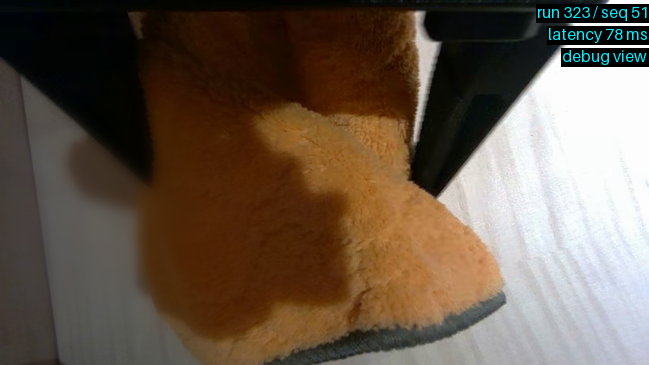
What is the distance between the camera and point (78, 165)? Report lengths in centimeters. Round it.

Roughly 17cm

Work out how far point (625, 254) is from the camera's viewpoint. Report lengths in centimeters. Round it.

Roughly 17cm

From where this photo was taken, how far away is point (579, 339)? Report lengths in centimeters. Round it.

Roughly 16cm

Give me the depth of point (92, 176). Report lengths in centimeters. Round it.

Roughly 17cm

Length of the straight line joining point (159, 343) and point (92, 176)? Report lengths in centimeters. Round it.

Roughly 9cm

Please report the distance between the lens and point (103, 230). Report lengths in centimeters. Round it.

Roughly 16cm

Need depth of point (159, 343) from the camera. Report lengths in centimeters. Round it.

Roughly 16cm

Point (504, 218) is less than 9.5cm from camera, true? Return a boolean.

False

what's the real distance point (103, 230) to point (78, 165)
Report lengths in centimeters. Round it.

Roughly 4cm

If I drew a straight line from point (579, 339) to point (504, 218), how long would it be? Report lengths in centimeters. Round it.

Roughly 7cm

